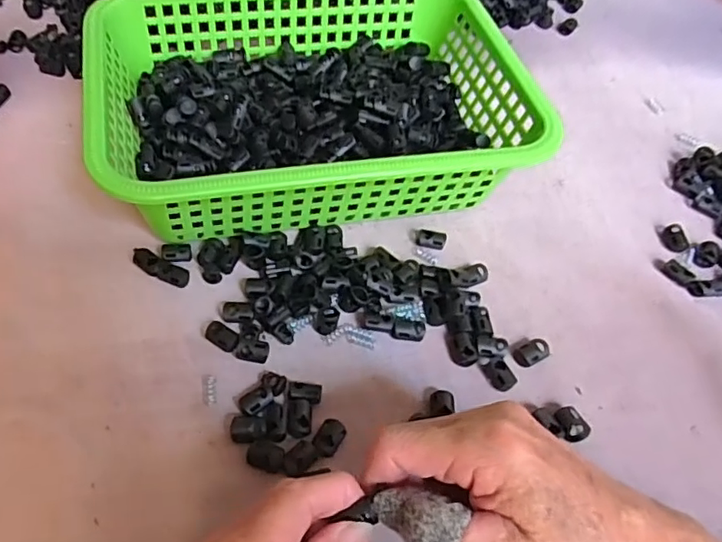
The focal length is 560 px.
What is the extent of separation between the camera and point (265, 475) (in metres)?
0.29

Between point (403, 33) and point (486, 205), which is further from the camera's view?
point (403, 33)

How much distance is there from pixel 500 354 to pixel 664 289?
141 millimetres

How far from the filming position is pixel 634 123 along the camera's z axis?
54.3 cm

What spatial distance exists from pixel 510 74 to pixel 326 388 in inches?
10.04

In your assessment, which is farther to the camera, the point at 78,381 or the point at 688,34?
the point at 688,34

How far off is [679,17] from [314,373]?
0.61 m

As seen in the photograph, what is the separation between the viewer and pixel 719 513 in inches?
12.70

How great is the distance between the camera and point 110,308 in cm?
34.5

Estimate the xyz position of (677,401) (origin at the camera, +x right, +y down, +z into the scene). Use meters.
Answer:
(0.193, 0.081, 0.363)

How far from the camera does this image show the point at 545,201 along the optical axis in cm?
45.7

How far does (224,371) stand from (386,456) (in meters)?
0.13

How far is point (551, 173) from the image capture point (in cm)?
48.1

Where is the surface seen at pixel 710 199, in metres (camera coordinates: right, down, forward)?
(0.272, -0.054, 0.479)

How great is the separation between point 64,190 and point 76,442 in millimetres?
199

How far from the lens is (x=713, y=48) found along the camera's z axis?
25.46 inches

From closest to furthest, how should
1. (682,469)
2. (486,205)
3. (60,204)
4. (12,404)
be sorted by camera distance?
(12,404) → (682,469) → (60,204) → (486,205)

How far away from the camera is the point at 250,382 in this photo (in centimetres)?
32.4

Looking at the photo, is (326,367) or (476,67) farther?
(476,67)

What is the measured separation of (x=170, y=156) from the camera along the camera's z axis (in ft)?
1.25

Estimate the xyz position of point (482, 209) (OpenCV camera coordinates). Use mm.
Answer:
(91, -46, 444)

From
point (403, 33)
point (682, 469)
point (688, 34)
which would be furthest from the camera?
point (688, 34)

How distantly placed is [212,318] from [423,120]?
0.22m
